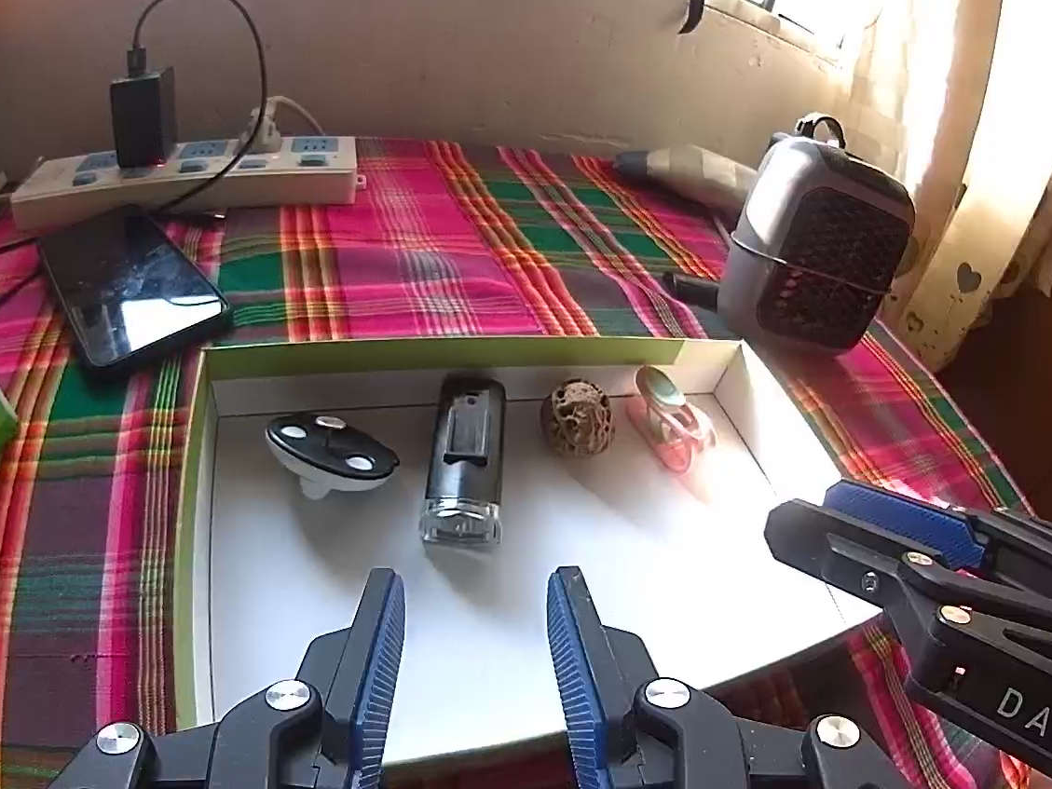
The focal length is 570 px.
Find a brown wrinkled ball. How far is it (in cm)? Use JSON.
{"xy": [578, 412], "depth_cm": 21.5}
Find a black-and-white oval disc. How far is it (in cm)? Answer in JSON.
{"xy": [331, 454], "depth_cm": 18.5}
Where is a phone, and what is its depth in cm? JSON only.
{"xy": [135, 300], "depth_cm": 24.1}
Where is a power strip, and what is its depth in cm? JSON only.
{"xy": [186, 183], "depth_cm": 31.1}
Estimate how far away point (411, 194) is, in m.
0.382
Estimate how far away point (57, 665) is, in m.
0.136
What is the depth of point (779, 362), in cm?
31.8
